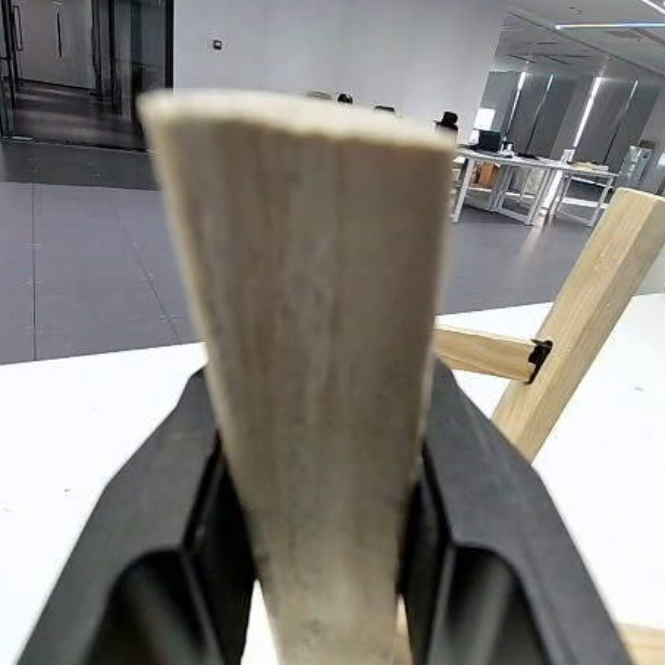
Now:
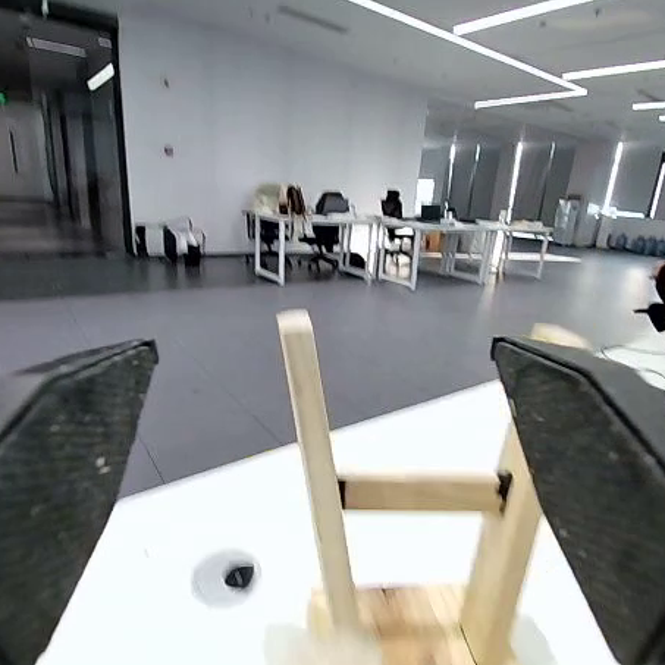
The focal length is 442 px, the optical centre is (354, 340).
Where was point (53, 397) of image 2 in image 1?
on the gripper
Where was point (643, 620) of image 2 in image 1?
on the gripper
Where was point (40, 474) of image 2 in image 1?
on the gripper
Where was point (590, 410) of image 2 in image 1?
on the gripper
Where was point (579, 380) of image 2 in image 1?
on the gripper
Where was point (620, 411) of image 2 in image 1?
on the gripper
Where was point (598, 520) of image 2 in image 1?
on the gripper
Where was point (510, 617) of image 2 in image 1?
hidden
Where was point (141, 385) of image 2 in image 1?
on the gripper
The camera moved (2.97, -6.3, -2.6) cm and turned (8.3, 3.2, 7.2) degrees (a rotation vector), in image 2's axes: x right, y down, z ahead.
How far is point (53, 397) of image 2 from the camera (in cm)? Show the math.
Same point in image 1: it moves with the camera, so can't triangulate
Depth ≈ 6.9 cm
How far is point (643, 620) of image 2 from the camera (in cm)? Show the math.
Same point in image 1: it moves with the camera, so can't triangulate
Depth ≈ 6.3 cm
